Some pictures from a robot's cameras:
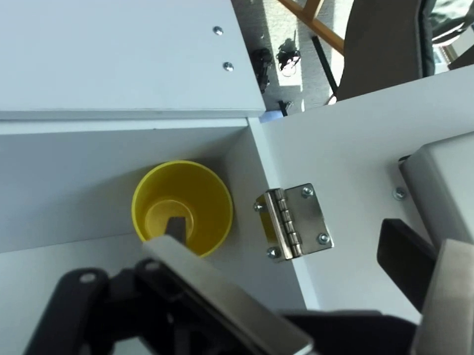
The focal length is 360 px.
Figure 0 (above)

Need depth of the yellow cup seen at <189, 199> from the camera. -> 30.8 centimeters
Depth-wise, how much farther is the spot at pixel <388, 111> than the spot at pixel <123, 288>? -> 15.4 centimeters
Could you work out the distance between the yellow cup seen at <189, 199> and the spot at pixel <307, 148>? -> 11.1 centimeters
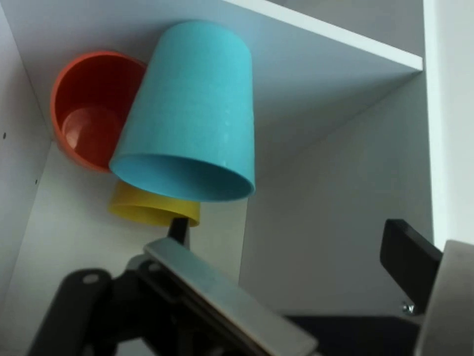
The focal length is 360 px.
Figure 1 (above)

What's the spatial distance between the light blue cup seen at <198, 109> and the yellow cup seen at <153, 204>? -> 11.7 centimeters
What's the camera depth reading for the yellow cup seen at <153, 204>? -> 26.8 centimeters
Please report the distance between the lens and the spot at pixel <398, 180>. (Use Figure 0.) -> 24.4 centimeters
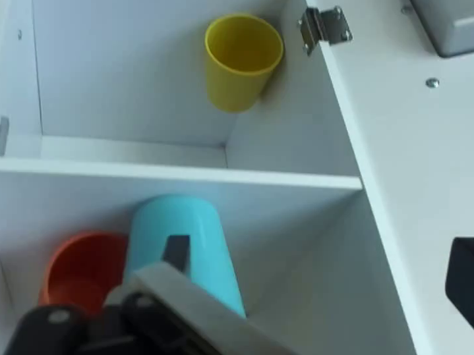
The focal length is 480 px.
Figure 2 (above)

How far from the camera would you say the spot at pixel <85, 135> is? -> 61.1 centimeters
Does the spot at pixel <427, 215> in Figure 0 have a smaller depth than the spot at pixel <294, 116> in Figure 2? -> Yes
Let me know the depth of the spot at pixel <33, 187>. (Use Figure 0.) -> 25.6 centimeters
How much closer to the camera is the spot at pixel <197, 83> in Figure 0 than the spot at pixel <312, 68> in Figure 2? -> 15.8 centimeters
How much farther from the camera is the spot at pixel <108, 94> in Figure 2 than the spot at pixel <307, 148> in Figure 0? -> 30.6 centimeters
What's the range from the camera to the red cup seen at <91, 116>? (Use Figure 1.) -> 28.2 centimeters
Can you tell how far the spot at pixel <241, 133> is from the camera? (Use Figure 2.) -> 57.2 centimeters
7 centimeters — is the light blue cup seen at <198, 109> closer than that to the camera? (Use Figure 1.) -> No
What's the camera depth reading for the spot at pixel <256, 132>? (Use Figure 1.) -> 32.3 centimeters
